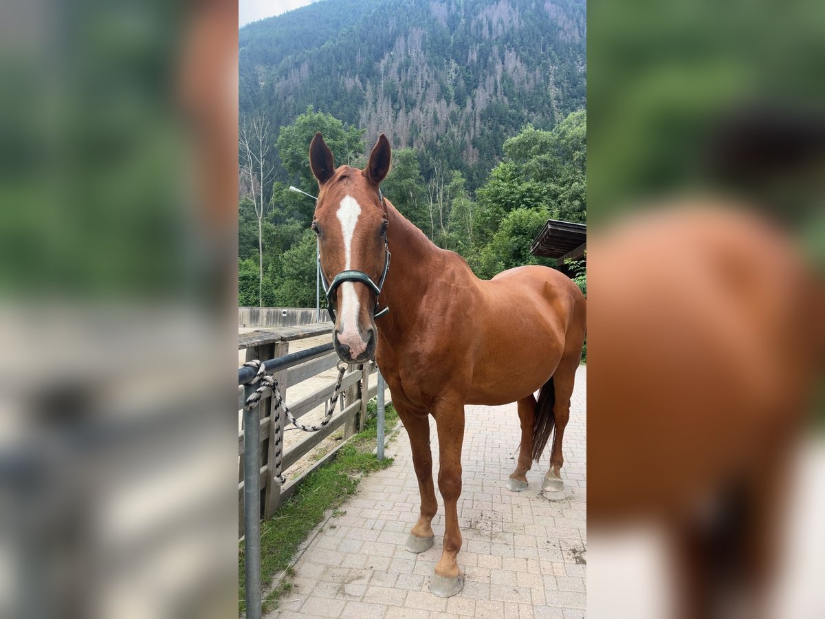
Estimate the distance from the camera to the chestnut horse. -> 2.36 m
Need to know how long the chestnut horse is before moving on. -> 2.11 m
